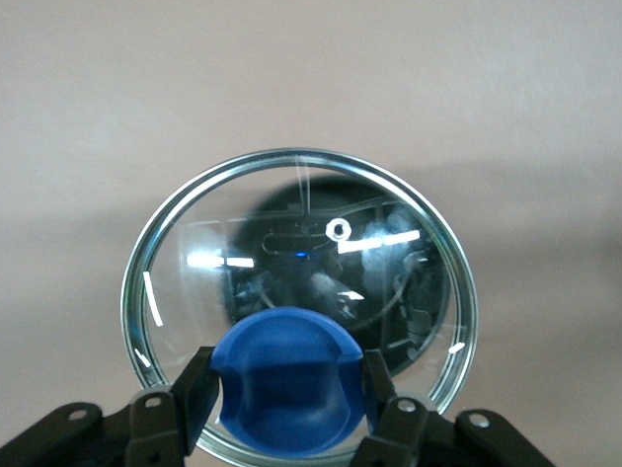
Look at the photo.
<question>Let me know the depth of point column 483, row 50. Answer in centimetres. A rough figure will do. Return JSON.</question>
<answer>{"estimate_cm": 32}</answer>
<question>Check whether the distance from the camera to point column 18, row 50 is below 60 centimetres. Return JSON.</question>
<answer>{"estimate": true}</answer>
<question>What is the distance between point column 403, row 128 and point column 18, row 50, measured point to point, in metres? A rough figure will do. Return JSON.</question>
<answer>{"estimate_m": 0.34}</answer>
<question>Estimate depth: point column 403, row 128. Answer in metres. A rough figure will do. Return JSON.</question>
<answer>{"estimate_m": 0.34}</answer>
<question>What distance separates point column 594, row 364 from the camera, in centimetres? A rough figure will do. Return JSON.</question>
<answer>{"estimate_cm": 38}</answer>
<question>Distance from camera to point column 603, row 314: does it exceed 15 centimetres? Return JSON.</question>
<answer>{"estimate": true}</answer>
